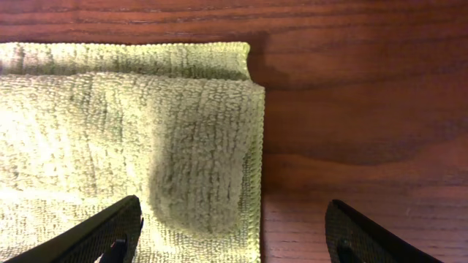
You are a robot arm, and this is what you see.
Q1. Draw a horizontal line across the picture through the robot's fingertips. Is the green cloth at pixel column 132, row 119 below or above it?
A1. above

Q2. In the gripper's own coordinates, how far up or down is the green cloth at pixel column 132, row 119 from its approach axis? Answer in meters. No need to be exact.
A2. up by 0.03 meters

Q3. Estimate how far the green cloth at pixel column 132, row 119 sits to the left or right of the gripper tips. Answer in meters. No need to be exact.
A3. left by 0.04 meters

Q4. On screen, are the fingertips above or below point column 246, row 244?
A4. above

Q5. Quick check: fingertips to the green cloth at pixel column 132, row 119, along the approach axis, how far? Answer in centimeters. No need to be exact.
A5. roughly 2 centimeters

